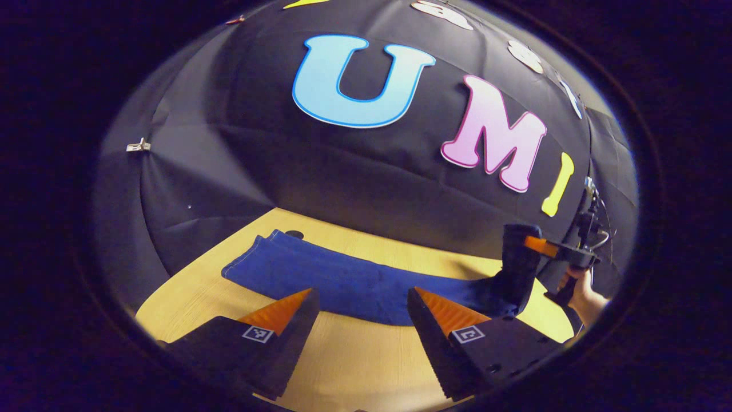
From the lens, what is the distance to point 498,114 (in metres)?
0.335

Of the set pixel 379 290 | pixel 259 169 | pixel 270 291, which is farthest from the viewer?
pixel 259 169

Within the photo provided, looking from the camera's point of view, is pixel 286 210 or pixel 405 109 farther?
pixel 286 210

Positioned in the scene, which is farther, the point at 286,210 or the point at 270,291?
the point at 286,210

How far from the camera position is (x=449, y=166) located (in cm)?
42.5

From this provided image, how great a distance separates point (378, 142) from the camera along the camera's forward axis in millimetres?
405

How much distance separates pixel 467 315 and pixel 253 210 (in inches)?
26.59

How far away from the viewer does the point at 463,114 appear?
1.171 feet

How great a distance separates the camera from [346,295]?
0.314 metres

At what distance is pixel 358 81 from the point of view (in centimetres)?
32.4

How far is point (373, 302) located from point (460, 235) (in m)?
0.404

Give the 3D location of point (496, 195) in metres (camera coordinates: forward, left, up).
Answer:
(0.459, -0.404, 0.047)

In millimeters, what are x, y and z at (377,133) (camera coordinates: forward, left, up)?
(393, -28, 200)

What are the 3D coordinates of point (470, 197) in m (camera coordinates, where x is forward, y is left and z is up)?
(0.469, -0.304, 0.038)

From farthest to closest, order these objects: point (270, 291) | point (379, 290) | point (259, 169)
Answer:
point (259, 169) → point (379, 290) → point (270, 291)

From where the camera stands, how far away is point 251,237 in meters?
0.412

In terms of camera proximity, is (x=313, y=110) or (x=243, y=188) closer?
(x=313, y=110)

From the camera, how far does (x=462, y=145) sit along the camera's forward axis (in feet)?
1.286

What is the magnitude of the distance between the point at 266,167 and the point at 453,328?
0.572 metres

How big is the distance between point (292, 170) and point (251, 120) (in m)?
0.215

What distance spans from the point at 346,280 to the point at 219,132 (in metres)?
0.605

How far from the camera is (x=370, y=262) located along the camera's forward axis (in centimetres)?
44.0

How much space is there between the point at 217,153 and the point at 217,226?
0.945 feet
